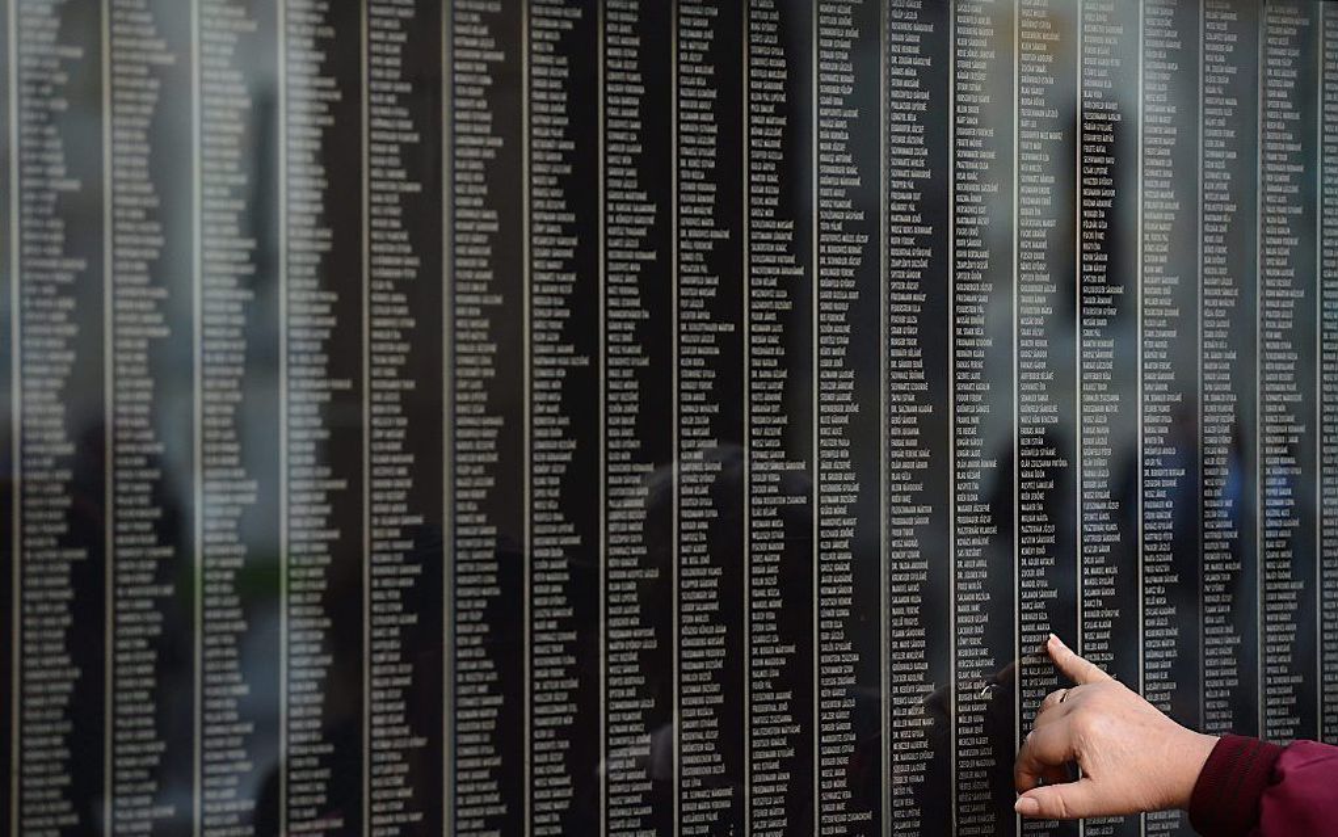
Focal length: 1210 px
(1) Quick one: depth of the jacket cuff near <1232, 786>?
A. 0.82 m
B. 0.44 m
Solution: A.
